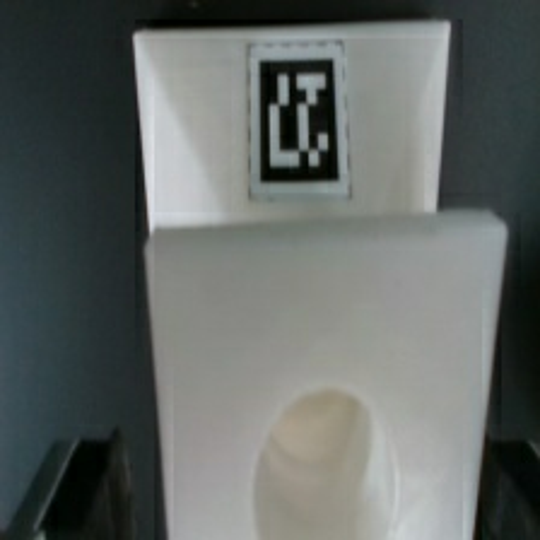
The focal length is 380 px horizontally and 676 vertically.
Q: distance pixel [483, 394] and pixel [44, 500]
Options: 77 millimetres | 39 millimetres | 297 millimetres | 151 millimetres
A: 77 millimetres
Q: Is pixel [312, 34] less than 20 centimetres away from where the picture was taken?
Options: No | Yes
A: Yes
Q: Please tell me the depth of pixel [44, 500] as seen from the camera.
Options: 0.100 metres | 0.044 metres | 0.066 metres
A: 0.066 metres
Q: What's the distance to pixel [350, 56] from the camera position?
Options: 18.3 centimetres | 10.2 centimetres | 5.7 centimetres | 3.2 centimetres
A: 10.2 centimetres
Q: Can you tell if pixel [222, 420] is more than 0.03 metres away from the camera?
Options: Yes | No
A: Yes
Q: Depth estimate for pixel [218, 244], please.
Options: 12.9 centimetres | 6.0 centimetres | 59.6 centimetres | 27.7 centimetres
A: 6.0 centimetres
